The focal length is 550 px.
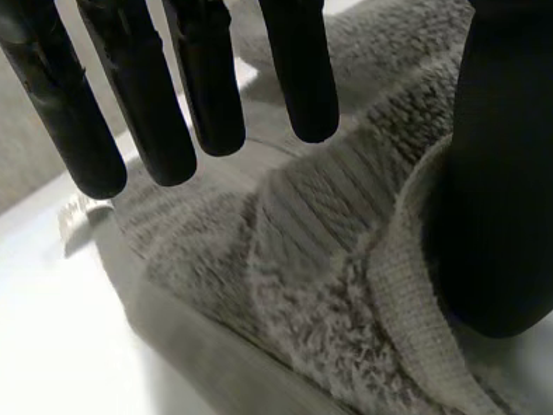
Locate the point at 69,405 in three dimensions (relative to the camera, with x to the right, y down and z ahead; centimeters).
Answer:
(-7.8, 7.5, 20.3)

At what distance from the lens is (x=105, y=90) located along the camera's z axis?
0.645 meters

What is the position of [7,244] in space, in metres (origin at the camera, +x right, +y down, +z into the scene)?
(-0.227, 0.032, 0.467)

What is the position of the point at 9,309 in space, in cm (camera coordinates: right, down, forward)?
(-16.3, 6.2, 33.5)

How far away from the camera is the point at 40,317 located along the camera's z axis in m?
0.293

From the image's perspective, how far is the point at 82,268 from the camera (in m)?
0.315

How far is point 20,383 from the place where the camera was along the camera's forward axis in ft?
0.795

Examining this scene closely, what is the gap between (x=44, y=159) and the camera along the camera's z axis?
2.100 feet

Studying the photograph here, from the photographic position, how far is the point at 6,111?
616 mm

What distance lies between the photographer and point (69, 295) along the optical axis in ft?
0.963

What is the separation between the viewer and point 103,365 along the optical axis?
0.212 meters

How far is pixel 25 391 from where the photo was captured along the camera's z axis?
23.3cm
